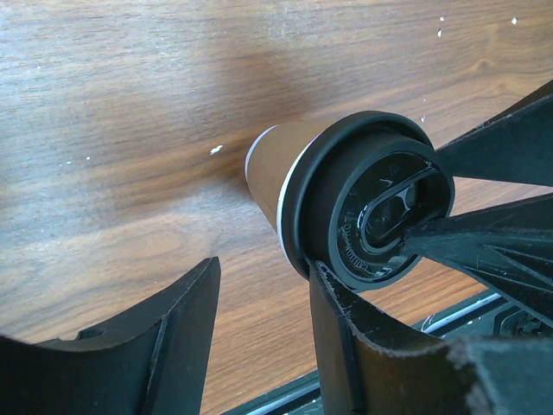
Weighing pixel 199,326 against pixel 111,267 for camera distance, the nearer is pixel 199,326.
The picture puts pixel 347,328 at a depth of 3.0 inches.
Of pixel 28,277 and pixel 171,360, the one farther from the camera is pixel 28,277.
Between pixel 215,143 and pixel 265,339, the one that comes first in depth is pixel 215,143.
